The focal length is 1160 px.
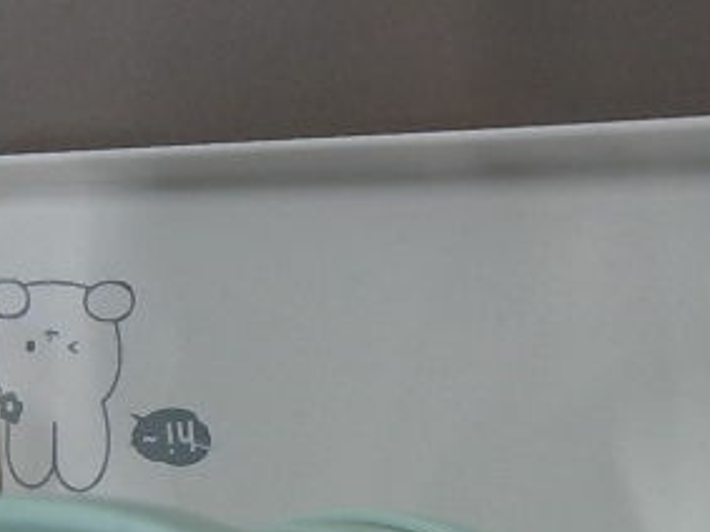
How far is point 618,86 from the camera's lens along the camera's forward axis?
266mm

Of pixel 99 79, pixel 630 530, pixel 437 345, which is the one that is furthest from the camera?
pixel 99 79

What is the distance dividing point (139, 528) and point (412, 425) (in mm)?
100

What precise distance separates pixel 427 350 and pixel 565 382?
3.8 cm

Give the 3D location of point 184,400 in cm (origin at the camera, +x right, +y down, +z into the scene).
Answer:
(-4.7, 3.8, 32.7)

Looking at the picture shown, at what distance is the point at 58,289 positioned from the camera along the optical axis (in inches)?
13.96

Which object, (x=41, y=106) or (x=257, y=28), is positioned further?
(x=41, y=106)

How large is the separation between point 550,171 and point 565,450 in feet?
0.21

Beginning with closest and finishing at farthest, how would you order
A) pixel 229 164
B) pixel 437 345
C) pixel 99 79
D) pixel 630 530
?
pixel 630 530 → pixel 437 345 → pixel 229 164 → pixel 99 79

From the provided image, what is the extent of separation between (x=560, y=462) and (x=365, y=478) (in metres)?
0.05

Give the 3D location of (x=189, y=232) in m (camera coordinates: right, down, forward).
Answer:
(-0.046, -0.009, 0.329)

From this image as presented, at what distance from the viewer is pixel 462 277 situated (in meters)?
0.28

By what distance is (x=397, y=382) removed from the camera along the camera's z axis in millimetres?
291

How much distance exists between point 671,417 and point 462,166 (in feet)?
0.26

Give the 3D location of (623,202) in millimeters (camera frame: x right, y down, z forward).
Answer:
(61, -15, 262)

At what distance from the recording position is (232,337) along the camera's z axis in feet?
1.05

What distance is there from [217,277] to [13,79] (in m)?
0.10

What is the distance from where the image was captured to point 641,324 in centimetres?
25.8

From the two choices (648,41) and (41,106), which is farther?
(41,106)

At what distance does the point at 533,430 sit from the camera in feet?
0.89

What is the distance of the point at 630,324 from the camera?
259 millimetres

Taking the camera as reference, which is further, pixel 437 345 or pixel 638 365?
pixel 437 345

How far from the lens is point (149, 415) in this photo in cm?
33.4
